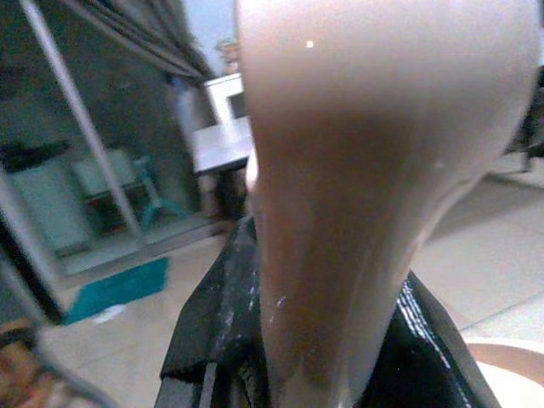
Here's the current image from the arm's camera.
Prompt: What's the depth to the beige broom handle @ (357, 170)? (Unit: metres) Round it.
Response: 0.05 m

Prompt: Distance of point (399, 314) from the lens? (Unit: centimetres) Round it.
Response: 6 cm

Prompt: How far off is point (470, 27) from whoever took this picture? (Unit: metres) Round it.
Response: 0.04 m

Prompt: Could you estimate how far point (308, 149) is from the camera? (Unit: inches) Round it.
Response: 2 in

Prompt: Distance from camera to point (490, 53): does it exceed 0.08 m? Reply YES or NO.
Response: NO

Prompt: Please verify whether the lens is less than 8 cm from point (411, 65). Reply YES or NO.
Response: YES

